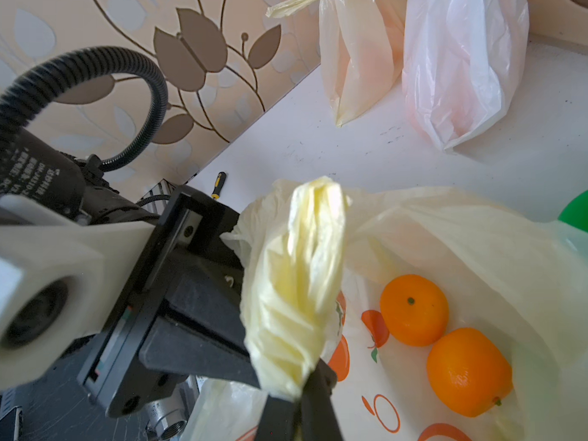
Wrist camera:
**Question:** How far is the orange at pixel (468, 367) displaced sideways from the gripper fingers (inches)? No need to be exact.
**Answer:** 6 in right.

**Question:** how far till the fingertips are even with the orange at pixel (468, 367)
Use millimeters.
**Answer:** Around 111 mm.

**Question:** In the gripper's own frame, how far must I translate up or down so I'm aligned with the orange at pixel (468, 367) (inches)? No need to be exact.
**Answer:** 6 in down.

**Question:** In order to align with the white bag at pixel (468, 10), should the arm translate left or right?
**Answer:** Right.

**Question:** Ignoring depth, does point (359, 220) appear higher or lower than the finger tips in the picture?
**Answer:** Higher.

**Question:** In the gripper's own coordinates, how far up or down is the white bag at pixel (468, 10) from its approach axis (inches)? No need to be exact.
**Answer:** 5 in up.

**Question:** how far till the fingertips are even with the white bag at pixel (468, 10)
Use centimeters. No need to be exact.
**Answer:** Around 34 cm.

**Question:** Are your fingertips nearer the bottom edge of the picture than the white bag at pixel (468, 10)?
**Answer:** Yes.

